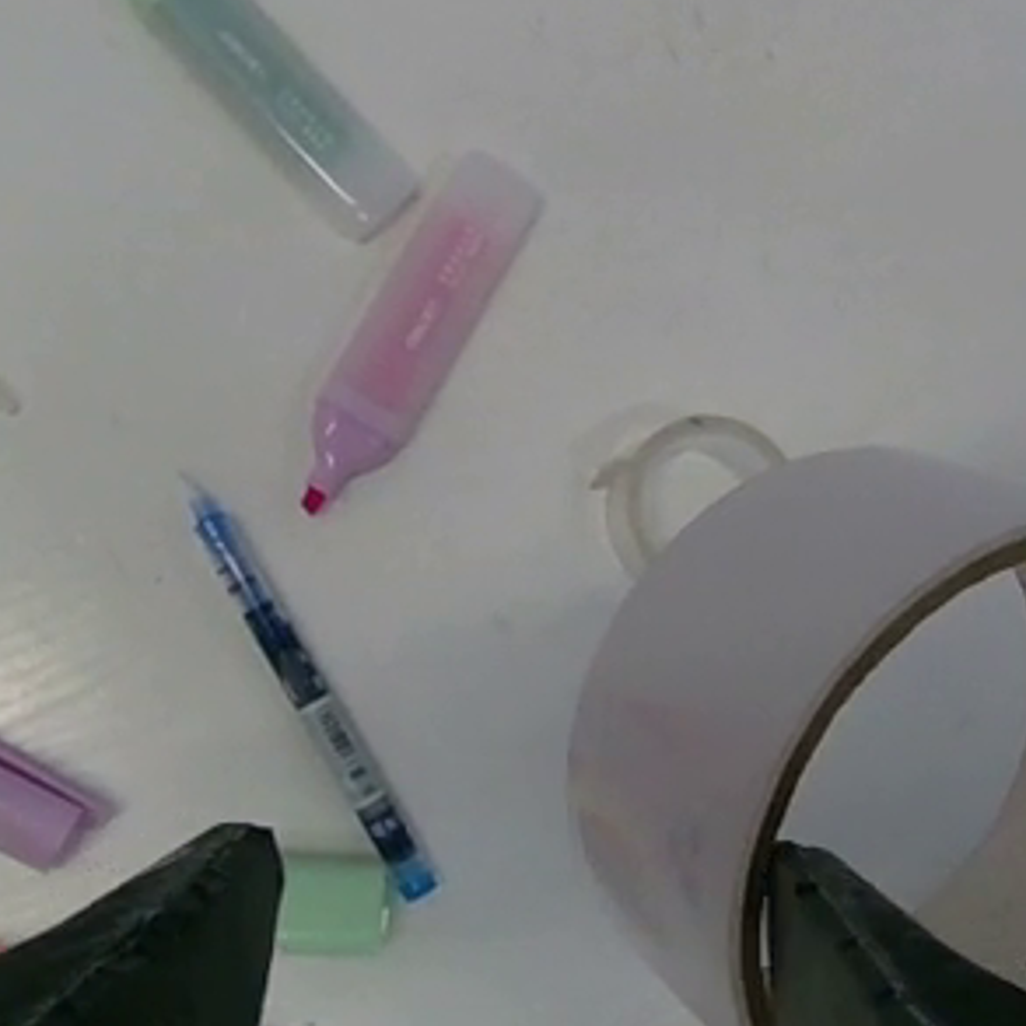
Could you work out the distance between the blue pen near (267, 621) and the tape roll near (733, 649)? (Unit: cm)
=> roughly 20.7 centimeters
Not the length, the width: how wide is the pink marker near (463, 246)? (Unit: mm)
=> I'd say 25 millimeters.
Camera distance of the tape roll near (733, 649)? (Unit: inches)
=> Around 6.4 inches.
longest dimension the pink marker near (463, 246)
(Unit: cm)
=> About 10.5 centimeters.
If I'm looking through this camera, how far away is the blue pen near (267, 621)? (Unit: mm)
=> Roughly 346 millimeters.
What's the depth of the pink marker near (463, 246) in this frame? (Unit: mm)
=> Around 353 millimeters.
